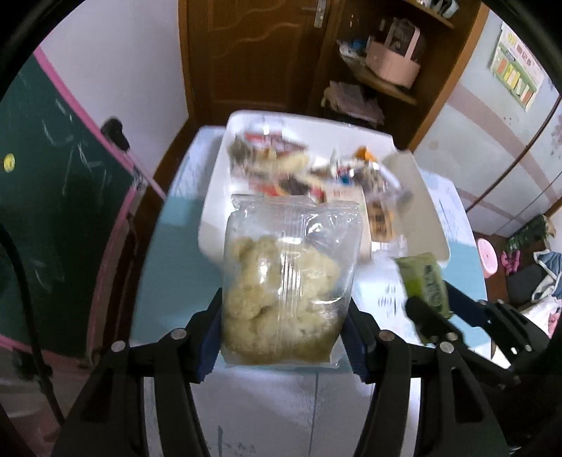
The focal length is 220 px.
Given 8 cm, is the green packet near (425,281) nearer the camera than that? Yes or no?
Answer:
No
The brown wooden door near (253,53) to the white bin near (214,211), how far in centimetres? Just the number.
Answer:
123.6
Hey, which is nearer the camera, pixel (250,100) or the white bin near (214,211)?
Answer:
white bin near (214,211)
